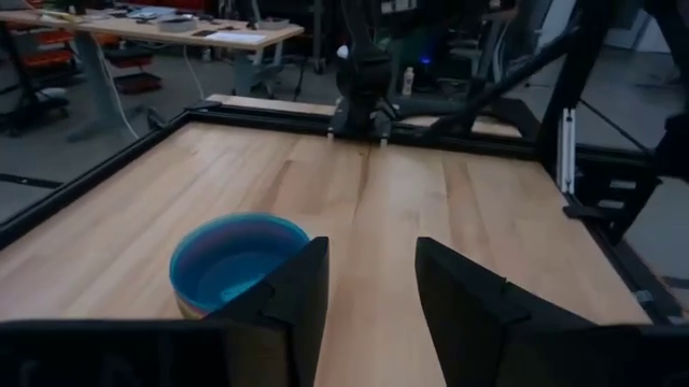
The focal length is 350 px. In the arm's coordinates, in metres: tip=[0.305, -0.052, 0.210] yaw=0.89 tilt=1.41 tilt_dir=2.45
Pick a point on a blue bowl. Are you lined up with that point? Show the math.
Blue bowl: at (240, 246)
Spot straight below the gripper: below the image
Gap right in the image ≈ -0.105 m
Gap up in the image ≈ 0.197 m
Image right, in the arm's axes = (cos(yaw), sin(yaw)) = (cos(0.89), sin(0.89)) = (0.629, 0.777)
Image up, in the arm's axes = (-sin(yaw), cos(yaw)) = (-0.777, 0.629)
Move = gap right × image right + gap up × image up = -0.105 × (0.629, 0.777) + 0.197 × (-0.777, 0.629) = (-0.219, 0.042) m
Goal = tip + move = (0.305, -0.052) + (-0.219, 0.042) = (0.086, -0.010) m
Length of the move = √((-0.219)² + 0.042²) = 0.223 m
Lined up (within 0.02 m)? 0.223 ≥ 0.02, so no
